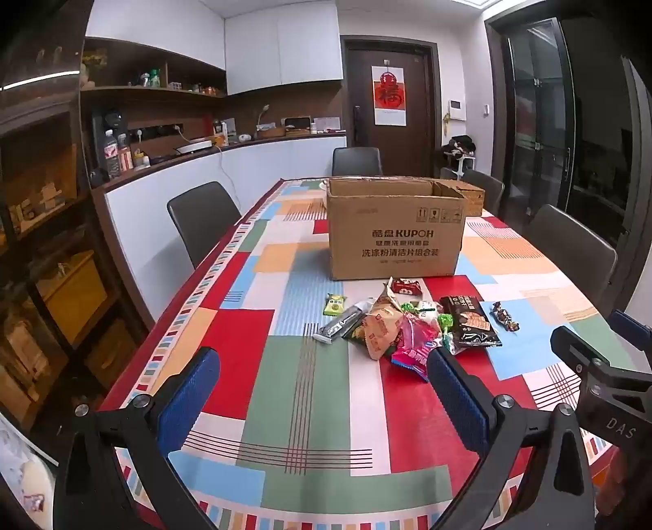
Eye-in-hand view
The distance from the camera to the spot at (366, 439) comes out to 0.202 m.
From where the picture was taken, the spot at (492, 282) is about 0.393 m away.
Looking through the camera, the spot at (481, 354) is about 0.267 m away.
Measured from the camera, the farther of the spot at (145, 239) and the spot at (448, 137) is the spot at (448, 137).
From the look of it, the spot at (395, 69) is 1.781 m from the camera.
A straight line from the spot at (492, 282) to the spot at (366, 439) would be 0.366 m long.
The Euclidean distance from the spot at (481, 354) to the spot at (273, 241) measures 0.493 m.
